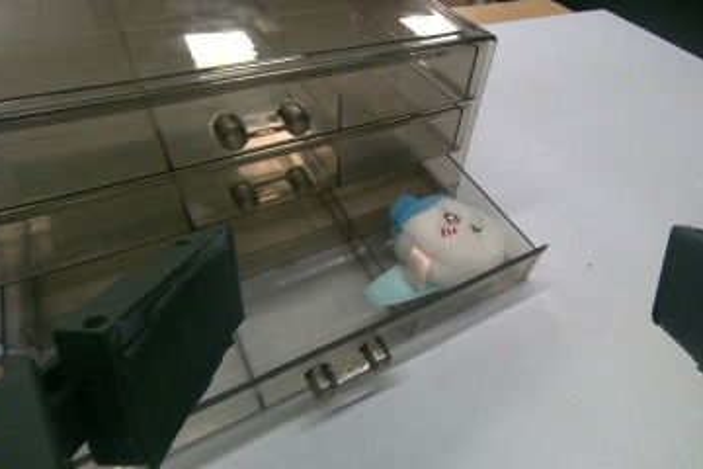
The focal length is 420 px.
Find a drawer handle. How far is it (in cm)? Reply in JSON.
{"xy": [329, 376], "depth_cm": 16.9}
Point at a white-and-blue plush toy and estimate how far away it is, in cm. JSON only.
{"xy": [446, 239], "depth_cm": 19.1}
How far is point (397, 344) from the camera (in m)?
0.194
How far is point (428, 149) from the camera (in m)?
0.229
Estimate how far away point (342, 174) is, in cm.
20.8
